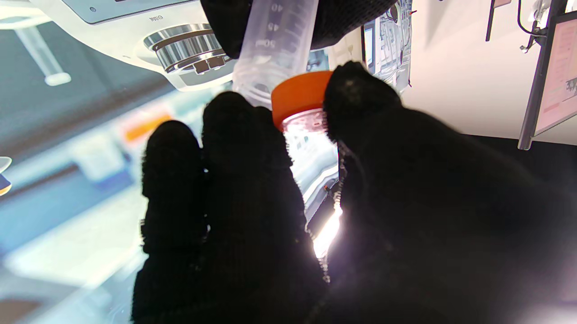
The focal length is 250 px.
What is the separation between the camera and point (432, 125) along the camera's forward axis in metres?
0.062

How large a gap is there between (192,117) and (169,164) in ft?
2.108

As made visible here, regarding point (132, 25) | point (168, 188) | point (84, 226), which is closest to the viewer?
point (168, 188)

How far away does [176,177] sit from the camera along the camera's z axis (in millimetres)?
89

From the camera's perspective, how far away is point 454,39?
9.598 ft

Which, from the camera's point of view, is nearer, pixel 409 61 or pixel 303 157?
pixel 303 157

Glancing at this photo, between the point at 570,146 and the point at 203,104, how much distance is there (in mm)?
4312

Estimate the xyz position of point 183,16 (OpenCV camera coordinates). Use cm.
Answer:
(-27.3, -38.6, 64.5)

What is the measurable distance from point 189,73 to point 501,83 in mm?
3646

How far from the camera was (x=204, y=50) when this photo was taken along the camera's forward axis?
707mm

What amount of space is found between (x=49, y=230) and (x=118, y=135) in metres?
0.216

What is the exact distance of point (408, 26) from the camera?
2.620m

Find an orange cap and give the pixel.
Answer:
[300, 96]

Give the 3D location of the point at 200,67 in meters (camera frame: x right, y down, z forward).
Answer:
(-0.244, -0.270, 0.697)

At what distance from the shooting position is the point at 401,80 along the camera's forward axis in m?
2.648

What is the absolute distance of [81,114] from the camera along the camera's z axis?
0.479 metres

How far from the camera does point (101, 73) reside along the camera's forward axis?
50.0cm

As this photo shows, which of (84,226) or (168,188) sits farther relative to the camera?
(84,226)
